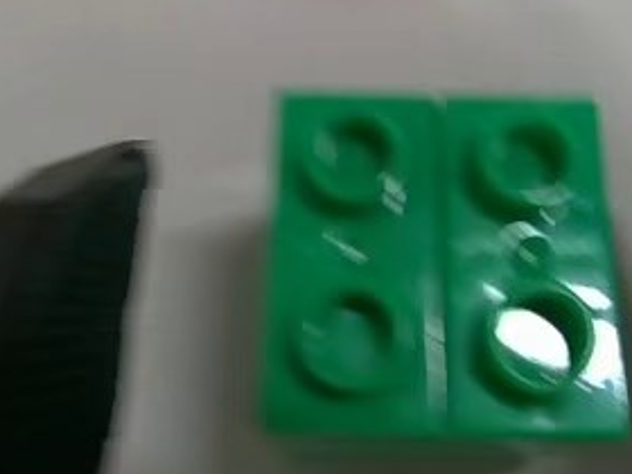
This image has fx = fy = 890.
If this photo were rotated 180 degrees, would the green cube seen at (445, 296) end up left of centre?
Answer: yes
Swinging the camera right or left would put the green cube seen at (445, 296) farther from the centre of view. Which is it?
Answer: left
